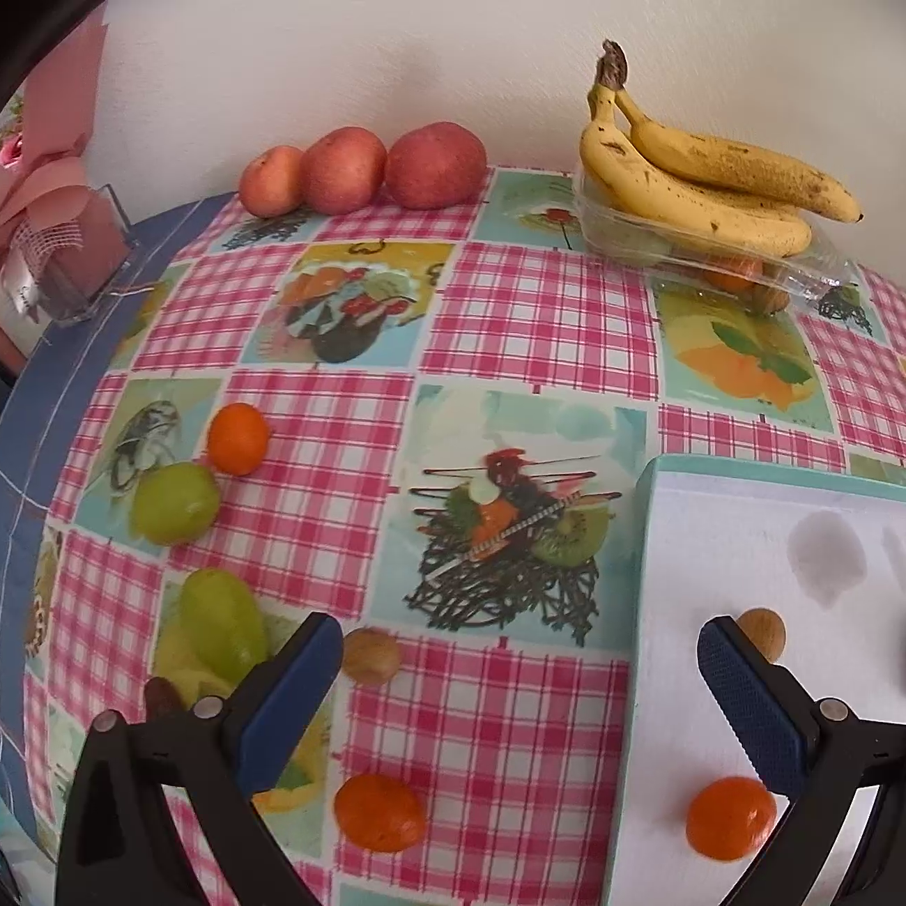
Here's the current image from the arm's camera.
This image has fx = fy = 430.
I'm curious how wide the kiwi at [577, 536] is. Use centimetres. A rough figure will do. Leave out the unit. 2
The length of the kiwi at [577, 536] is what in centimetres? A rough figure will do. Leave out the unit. 4
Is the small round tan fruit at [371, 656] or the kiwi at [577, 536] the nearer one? small round tan fruit
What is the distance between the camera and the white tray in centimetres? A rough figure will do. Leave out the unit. 18
